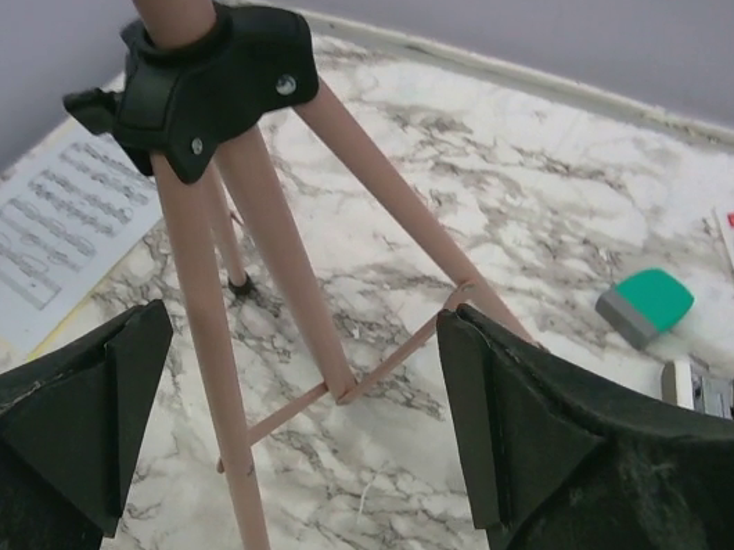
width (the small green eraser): 0.055 metres
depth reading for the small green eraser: 0.372 metres
